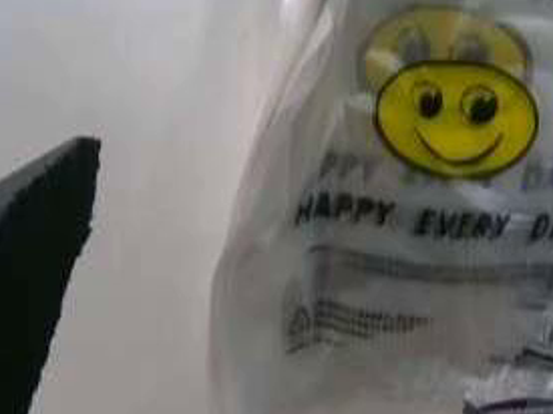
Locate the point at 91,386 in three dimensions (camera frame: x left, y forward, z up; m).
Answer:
(0.127, 0.462, -0.093)

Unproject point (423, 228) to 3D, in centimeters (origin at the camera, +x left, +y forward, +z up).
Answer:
(-9.8, 43.1, -1.0)

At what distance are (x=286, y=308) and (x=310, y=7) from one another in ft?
0.59

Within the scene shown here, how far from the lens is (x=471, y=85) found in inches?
16.01

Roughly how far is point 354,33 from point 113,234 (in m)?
0.18

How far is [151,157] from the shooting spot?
413 mm

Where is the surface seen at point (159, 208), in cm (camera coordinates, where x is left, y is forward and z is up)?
(7.4, 42.6, 0.0)

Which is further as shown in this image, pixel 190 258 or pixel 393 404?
pixel 393 404

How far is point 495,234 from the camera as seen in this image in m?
0.43

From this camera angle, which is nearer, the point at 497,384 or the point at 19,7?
the point at 19,7

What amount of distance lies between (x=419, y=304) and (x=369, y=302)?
0.03m

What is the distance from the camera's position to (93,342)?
450mm

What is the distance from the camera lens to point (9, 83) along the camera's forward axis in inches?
14.93

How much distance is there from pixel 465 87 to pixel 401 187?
0.06 meters

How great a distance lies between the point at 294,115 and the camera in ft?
1.09

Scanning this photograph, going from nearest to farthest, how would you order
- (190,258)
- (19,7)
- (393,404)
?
(19,7) < (190,258) < (393,404)

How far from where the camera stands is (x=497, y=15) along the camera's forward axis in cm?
39.1

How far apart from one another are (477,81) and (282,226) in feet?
0.46

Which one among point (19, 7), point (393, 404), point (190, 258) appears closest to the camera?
point (19, 7)

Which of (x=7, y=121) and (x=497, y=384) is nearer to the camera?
(x=7, y=121)

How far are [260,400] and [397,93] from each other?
176 millimetres

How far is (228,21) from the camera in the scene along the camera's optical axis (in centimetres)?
39.4

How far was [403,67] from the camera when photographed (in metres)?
0.41
